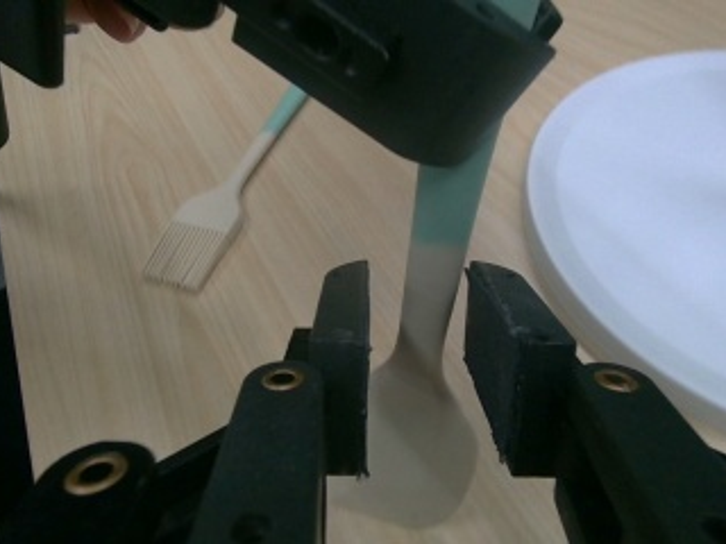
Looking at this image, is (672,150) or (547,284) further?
(672,150)

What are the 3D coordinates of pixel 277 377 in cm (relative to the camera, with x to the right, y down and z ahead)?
(-1.2, 1.5, 7.0)

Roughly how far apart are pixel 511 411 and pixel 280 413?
0.04 metres

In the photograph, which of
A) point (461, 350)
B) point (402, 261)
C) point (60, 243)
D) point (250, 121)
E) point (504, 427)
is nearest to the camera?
point (504, 427)

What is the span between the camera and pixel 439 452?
162 millimetres

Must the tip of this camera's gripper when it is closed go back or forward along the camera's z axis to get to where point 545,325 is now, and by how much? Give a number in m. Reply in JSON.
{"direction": "back", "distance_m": 0.037}

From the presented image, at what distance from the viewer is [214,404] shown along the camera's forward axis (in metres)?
0.18

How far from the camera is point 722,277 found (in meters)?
0.18

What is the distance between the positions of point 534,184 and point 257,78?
18.2 centimetres

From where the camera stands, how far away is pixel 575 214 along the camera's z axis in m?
0.20

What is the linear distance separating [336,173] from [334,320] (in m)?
0.18

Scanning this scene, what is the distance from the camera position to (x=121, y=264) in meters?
0.23

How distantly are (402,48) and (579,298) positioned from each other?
0.459 ft

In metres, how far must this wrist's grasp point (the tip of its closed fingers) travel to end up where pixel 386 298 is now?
0.09

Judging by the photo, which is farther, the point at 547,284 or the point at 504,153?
the point at 504,153

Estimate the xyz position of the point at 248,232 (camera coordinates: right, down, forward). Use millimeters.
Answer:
(-53, -18, 230)

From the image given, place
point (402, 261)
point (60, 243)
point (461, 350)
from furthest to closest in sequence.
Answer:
point (60, 243)
point (402, 261)
point (461, 350)

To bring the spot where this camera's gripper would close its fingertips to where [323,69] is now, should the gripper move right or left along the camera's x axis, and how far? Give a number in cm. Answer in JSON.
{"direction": "left", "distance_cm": 1.8}

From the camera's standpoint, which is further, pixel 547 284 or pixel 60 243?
pixel 60 243

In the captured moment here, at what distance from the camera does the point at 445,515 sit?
0.15 metres

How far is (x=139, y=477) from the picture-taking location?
0.187 ft

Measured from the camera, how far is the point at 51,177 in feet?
0.88

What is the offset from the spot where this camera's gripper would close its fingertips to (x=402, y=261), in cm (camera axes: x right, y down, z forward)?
(0.5, -1.1, 9.9)

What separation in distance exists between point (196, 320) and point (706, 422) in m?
0.19

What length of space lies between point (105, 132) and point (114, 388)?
6.52 inches

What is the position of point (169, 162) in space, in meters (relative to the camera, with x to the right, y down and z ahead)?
(-0.103, -0.059, 0.264)

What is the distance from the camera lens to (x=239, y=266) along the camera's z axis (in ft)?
0.72
